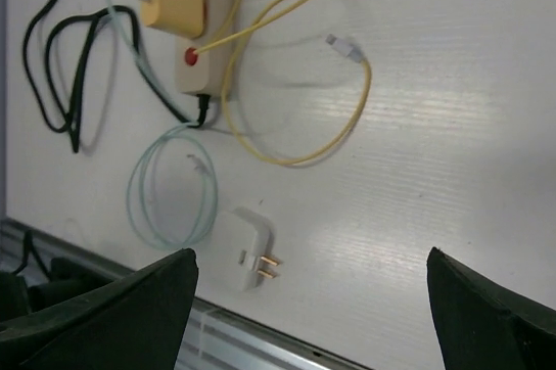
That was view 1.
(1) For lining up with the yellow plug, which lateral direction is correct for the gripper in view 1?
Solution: left
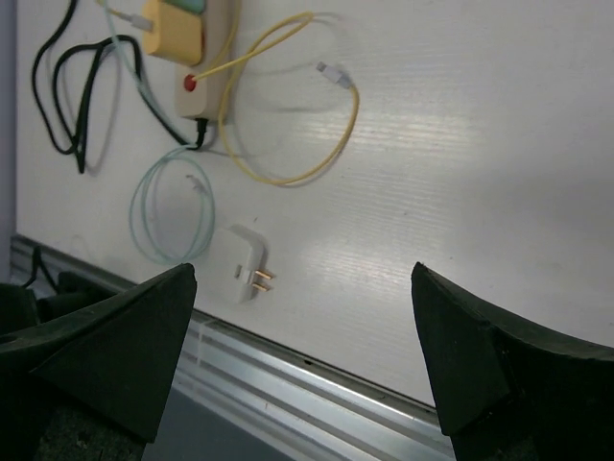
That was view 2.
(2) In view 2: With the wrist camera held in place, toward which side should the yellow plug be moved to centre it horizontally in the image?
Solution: right
